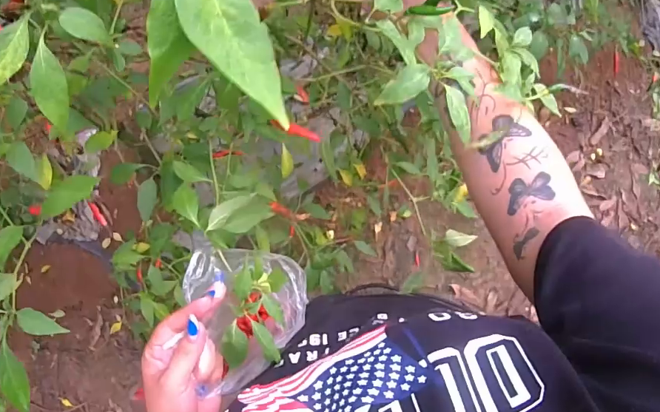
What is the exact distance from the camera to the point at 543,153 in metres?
0.33

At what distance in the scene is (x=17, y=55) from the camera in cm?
15.8

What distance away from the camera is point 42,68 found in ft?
0.52

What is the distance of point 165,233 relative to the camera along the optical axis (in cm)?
58.7

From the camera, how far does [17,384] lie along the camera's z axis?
0.904 feet

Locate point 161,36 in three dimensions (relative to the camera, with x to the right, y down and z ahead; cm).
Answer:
(-4.2, -4.3, 10.3)

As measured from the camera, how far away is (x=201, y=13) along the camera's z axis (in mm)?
102

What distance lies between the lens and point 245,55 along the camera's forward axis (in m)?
0.11

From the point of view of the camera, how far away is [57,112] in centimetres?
17.1

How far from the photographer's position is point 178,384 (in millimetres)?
309
